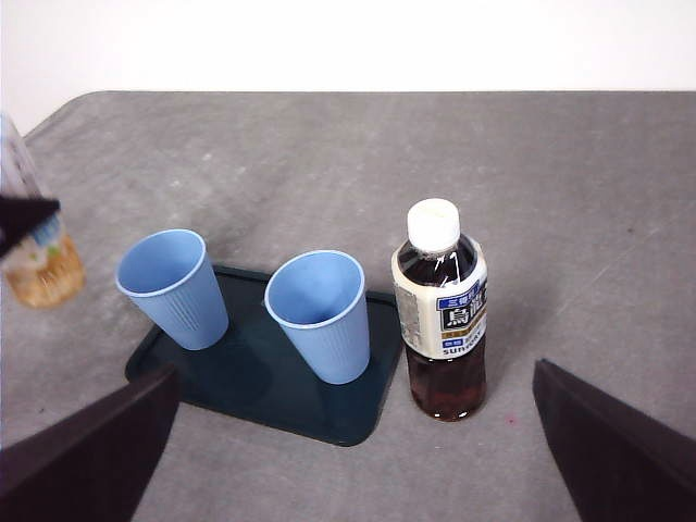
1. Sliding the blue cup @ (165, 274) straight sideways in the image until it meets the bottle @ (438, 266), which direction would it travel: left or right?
Right.
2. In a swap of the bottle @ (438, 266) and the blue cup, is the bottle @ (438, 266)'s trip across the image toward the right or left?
Left.
